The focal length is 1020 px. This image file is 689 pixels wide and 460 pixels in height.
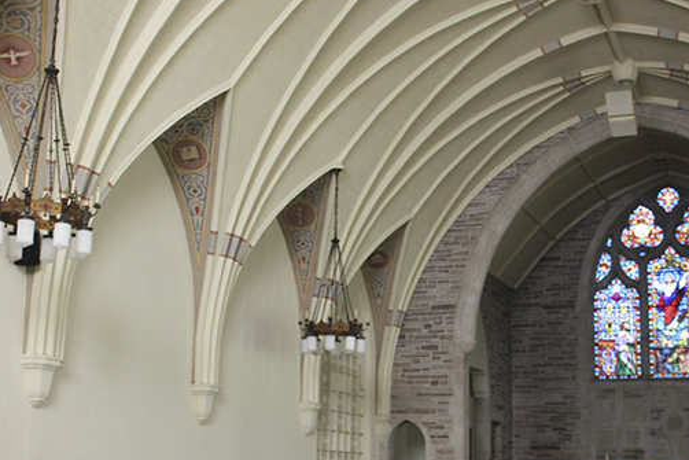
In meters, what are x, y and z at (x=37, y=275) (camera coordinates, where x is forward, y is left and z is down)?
(9.79, 2.87, 0.43)

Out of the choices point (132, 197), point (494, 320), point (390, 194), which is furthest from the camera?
point (494, 320)

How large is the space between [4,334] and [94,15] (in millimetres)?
3063

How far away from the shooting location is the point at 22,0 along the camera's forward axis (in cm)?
938

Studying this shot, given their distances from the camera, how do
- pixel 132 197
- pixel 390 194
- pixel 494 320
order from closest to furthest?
pixel 132 197
pixel 390 194
pixel 494 320

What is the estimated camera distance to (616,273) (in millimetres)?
22651

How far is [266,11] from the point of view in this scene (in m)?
11.5

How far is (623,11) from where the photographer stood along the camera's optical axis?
49.2 feet

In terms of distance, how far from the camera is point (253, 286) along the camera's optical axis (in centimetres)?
1436

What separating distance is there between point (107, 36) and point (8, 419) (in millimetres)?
3696

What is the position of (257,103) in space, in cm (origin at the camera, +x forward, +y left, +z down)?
(1242, 104, -152)

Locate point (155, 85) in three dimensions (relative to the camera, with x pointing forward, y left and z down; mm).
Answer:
(10743, 1938, -1484)

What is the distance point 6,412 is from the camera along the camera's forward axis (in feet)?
31.2

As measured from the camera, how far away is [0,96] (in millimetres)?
9702

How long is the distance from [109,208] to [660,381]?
14.5 m

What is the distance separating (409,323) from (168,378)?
6.96 metres

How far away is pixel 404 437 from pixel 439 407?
12.2 feet

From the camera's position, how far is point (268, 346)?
14.6m

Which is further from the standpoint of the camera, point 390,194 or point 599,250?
point 599,250

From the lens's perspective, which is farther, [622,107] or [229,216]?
[622,107]

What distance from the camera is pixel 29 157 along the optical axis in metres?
9.91

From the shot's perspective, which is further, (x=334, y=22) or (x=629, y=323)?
(x=629, y=323)

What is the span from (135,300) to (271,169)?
256 centimetres
